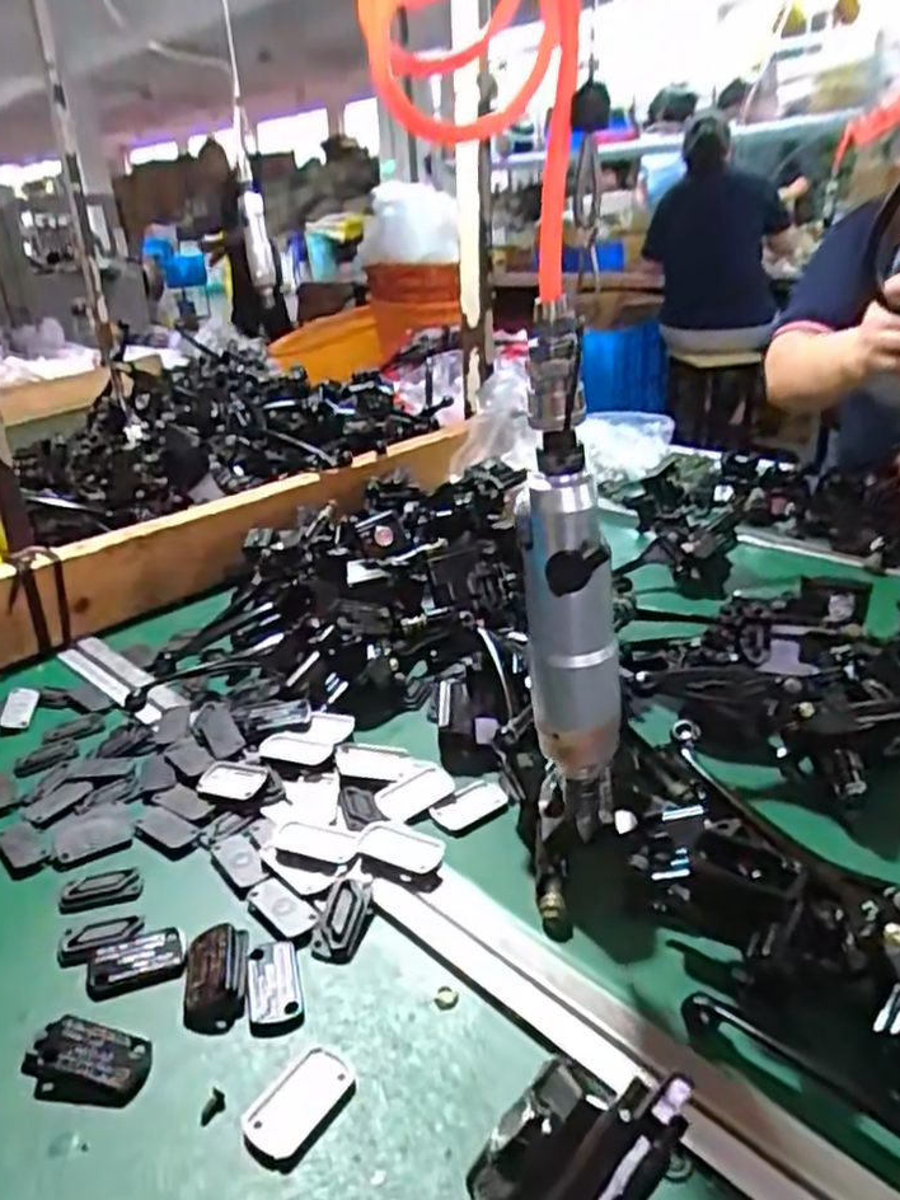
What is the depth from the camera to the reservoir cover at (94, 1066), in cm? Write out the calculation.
Opposite edges: (21, 1062), (152, 1062)
Real size across the view ≈ 6.2 cm
Size in pixels = 152 − 21 = 131 px
Focal length ≈ 840 px
Depth = focal length × real size ÷ size in pixels = 840 × 6.2 ÷ 131 = 39.8 cm
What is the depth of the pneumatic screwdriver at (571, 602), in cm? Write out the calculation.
Opposite edges: (550, 302), (585, 841)
Real size across the view ≈ 24.6 cm
Size in pixels = √((585 − 550)² + (841 − 302)²) = 540 px
Depth = focal length × real size ÷ size in pixels = 840 × 24.6 ÷ 540 = 38.3 cm
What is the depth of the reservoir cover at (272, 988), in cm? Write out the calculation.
Opposite edges: (267, 942), (279, 1034)
Real size across the view ≈ 4.8 cm
Size in pixels = √((279 − 267)² + (1034 − 942)²) = 93 px
Depth = focal length × real size ÷ size in pixels = 840 × 4.8 ÷ 93 = 43.4 cm
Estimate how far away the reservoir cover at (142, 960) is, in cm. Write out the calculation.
Opposite edges: (86, 977), (186, 948)
Real size across the view ≈ 5.6 cm
Size in pixels = √((186 − 86)² + (977 − 948)²) = 104 px
Depth = focal length × real size ÷ size in pixels = 840 × 5.6 ÷ 104 = 45.2 cm
